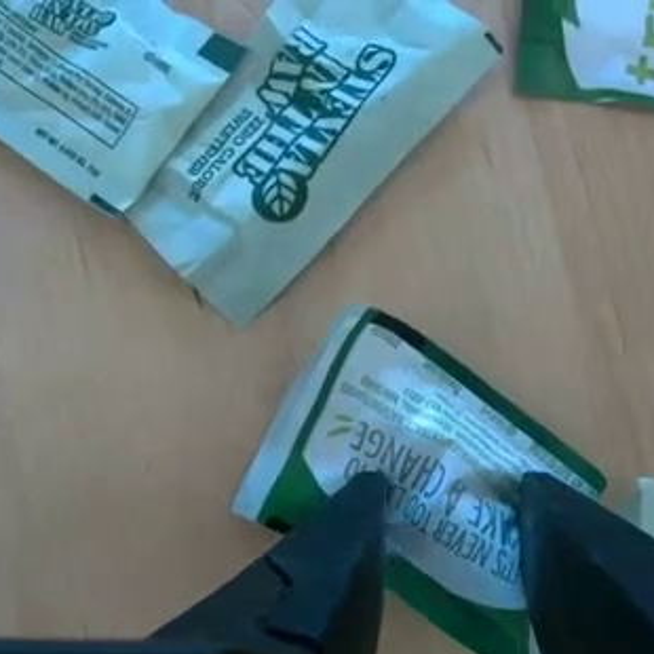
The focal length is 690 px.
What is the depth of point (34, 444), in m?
0.109
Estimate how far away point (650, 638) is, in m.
0.062
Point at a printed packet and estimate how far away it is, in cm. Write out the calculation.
Position in the image: (391, 410)
Edge pixels: (388, 559), (488, 388)
Span in pixels = √((488 − 388)² + (559 − 388)²) = 198 px
Physical span ≈ 3.2 cm
Depth = focal length × physical span ÷ span in pixels = 690 × 3.2 ÷ 198 = 11.2 cm
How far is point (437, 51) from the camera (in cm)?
10.8
